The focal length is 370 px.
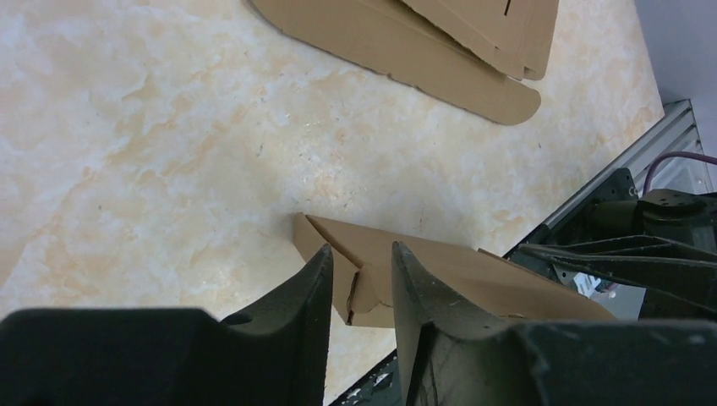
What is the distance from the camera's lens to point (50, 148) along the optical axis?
0.242 m

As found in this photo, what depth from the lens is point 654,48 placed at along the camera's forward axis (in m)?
0.571

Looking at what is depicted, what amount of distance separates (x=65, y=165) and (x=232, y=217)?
11.5cm

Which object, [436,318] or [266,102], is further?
[266,102]

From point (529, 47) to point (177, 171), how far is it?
1.303 ft

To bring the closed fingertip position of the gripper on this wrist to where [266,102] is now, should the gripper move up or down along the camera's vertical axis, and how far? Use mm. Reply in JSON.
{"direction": "up", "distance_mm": 103}

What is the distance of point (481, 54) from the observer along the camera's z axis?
385 millimetres

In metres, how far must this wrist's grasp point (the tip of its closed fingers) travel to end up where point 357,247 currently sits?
0.096

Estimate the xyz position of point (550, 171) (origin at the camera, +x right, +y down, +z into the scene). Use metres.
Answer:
(0.235, -0.040, 0.458)

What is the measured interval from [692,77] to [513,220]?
1.423 ft

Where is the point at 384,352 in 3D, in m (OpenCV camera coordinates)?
(0.019, 0.146, 0.358)

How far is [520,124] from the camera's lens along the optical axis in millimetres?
433

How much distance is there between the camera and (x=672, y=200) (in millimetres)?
385

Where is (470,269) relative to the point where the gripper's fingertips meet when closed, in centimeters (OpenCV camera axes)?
(8.5, 3.4, 14.2)

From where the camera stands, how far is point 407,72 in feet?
1.179

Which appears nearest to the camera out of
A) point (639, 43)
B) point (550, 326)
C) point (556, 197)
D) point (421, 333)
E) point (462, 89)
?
point (550, 326)

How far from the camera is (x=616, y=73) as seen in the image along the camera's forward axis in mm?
516

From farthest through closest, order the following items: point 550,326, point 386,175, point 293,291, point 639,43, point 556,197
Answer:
1. point 639,43
2. point 556,197
3. point 386,175
4. point 293,291
5. point 550,326

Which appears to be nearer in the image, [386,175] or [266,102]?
[266,102]

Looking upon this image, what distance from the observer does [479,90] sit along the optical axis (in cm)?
40.0

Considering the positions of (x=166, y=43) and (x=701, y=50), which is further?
(x=701, y=50)

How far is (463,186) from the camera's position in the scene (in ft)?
1.301

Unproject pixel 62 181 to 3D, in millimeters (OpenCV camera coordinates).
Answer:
(-205, -15, 245)

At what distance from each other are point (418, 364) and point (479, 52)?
381 mm

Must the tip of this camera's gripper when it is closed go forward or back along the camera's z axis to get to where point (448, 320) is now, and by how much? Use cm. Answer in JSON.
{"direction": "back", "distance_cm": 7.7}

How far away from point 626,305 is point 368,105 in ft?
1.577

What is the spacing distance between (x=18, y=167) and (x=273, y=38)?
20.0cm
